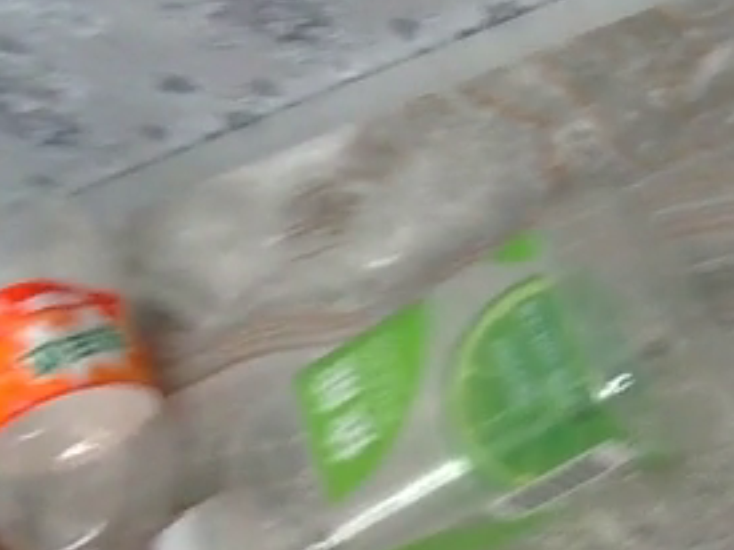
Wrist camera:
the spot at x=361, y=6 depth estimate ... 0.369 m
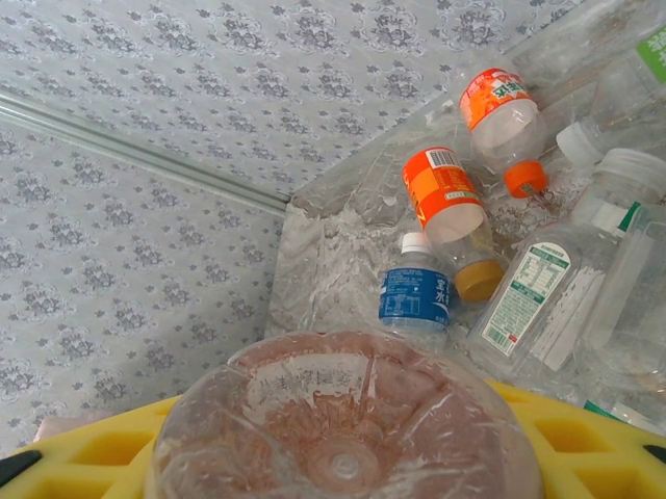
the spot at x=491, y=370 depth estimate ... 0.334 m
